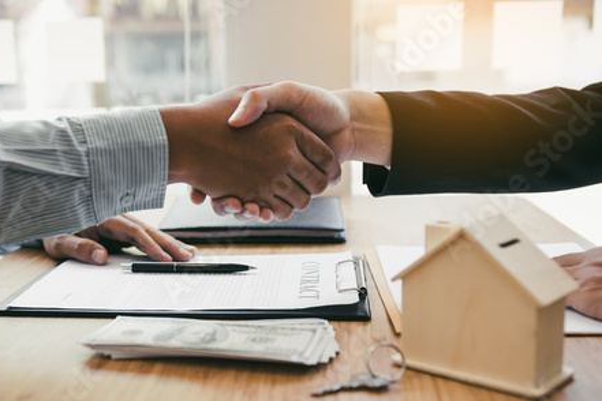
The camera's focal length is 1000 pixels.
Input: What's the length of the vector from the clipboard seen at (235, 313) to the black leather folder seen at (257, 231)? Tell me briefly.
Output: About 28.6 centimetres, straight-line.
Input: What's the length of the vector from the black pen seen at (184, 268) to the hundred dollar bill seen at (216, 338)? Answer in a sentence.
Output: The distance is about 18.8 centimetres.
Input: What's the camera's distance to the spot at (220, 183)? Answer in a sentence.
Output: The spot at (220, 183) sits about 99.0 centimetres away.
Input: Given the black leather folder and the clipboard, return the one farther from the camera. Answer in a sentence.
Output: The farther one is the black leather folder.
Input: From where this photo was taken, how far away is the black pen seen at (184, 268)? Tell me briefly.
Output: About 89.1 centimetres from the camera.
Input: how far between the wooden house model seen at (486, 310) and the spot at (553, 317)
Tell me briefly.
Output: 4.3 centimetres or so.
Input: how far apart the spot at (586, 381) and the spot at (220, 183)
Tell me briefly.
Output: Just about 43.9 centimetres.
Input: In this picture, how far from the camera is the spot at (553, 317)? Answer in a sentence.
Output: That's 64.5 centimetres.
